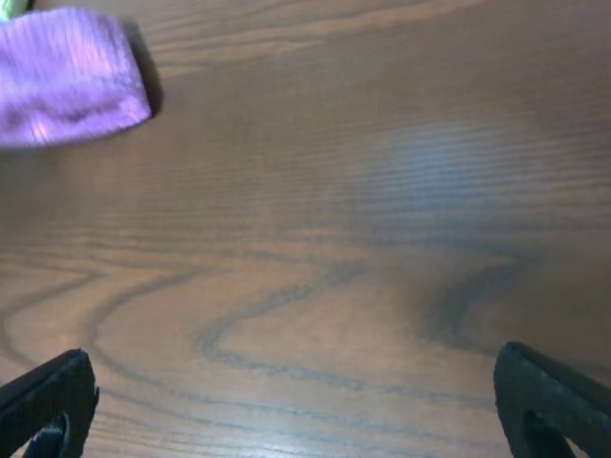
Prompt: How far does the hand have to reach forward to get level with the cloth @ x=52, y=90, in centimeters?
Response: Roughly 26.2 cm.

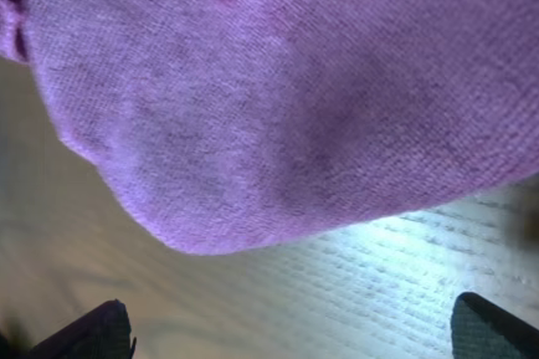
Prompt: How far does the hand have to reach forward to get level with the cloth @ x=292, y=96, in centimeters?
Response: Roughly 4.1 cm.

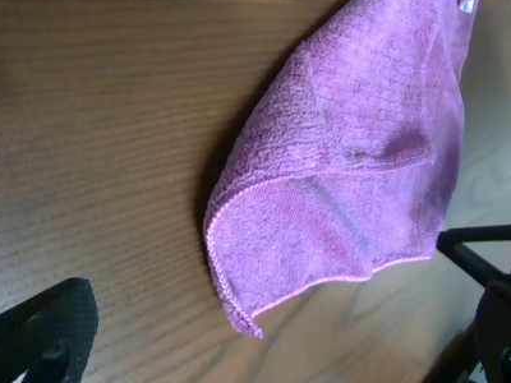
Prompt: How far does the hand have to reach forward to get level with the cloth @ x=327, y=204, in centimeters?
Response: Roughly 15.0 cm.

